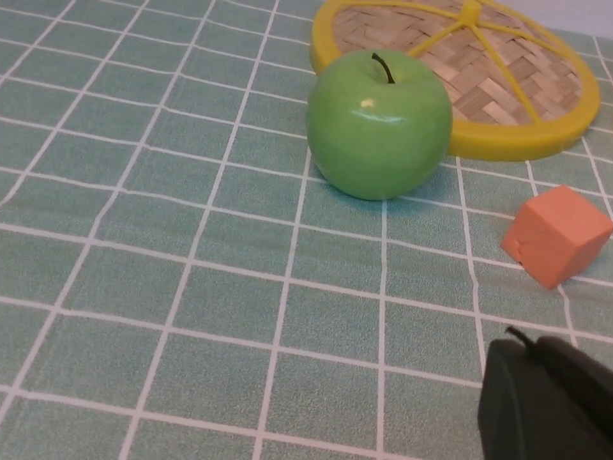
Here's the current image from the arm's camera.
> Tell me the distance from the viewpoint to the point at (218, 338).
252 mm
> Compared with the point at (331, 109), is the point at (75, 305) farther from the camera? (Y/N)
N
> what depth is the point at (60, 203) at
293 mm
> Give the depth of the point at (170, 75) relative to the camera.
394 mm
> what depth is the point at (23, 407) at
216 mm
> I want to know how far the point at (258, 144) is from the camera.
356 mm
